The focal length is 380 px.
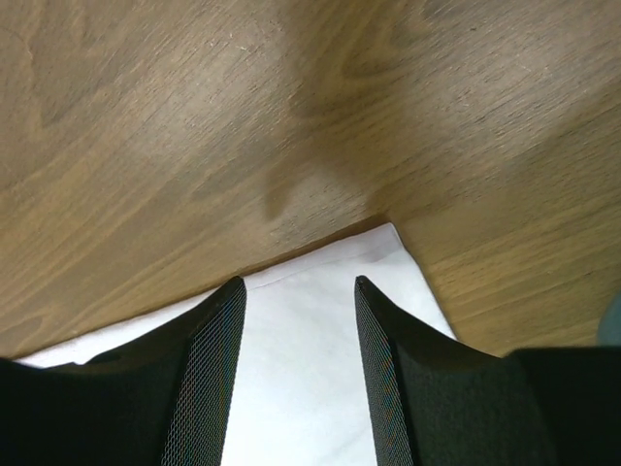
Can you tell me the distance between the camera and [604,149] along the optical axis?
12.8 cm

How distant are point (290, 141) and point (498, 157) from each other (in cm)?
7.5

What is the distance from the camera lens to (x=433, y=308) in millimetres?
181

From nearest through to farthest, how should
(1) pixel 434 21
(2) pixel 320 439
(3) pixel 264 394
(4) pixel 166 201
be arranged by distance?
(1) pixel 434 21, (4) pixel 166 201, (3) pixel 264 394, (2) pixel 320 439

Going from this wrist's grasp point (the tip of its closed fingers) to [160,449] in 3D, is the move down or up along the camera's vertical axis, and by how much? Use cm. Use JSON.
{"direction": "down", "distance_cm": 2.0}

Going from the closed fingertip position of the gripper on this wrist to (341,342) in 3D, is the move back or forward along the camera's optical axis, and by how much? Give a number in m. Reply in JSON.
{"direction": "forward", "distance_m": 0.055}

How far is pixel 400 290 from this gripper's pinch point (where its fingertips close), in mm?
55

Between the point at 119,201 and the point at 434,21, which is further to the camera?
the point at 119,201

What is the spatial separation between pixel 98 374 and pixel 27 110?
0.139 m

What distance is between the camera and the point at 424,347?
0.080 meters

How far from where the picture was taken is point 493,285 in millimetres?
169

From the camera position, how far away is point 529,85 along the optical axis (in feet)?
0.392

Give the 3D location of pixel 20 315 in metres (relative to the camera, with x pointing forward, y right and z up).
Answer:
(0.228, -0.177, -0.048)

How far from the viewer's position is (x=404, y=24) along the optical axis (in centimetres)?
11.4

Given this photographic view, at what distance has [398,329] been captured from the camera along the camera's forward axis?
9.2 cm

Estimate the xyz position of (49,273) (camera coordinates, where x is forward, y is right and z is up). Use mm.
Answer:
(202, -142, -21)

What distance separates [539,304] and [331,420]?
15.4cm

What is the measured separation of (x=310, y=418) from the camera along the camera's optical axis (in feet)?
0.839

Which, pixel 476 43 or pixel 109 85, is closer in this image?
pixel 476 43

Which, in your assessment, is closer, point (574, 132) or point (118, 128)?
point (574, 132)

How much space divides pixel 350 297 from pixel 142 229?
0.338ft

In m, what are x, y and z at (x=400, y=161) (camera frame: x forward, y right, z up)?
(0.140, 0.032, 0.027)

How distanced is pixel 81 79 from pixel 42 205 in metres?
0.071

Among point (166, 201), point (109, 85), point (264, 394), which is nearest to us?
point (109, 85)

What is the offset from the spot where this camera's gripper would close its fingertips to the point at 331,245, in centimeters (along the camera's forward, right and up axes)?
(1.8, 1.4, 1.5)

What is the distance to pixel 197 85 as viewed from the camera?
13.3 centimetres

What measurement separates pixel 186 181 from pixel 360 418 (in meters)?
0.188
